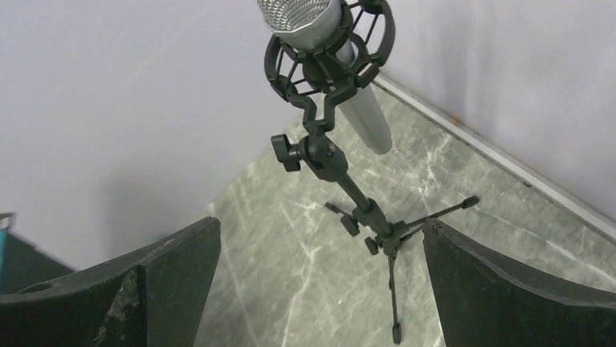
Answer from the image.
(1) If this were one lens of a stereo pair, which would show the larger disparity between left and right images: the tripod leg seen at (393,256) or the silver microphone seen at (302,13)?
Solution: the silver microphone
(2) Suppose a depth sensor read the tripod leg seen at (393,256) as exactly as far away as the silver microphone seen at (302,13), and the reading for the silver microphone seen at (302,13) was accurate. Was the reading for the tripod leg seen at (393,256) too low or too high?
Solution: too low
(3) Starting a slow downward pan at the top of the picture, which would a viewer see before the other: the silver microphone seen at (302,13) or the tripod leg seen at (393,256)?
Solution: the silver microphone
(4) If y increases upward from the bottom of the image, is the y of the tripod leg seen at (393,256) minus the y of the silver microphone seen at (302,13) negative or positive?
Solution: negative
